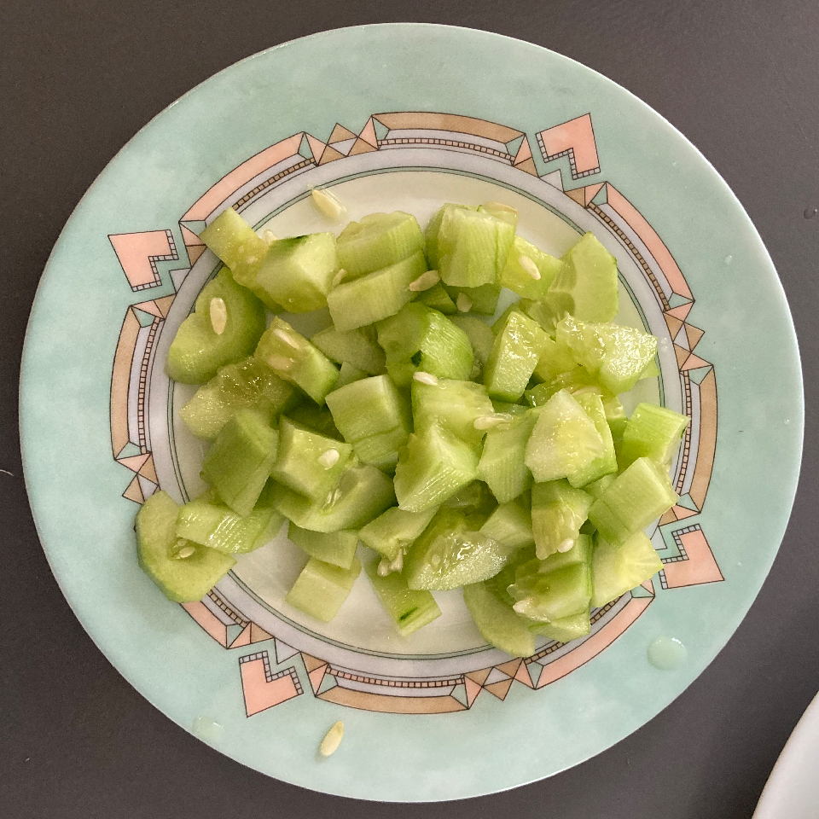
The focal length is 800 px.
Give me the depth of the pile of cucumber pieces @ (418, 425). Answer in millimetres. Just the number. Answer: 199
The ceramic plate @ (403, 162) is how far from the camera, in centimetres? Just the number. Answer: 20.9
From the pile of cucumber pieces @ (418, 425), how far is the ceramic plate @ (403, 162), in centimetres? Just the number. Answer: 6.9
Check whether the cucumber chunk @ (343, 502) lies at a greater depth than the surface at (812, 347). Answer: Nope.
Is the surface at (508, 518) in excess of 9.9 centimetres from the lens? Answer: Yep.
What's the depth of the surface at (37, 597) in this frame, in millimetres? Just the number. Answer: 230
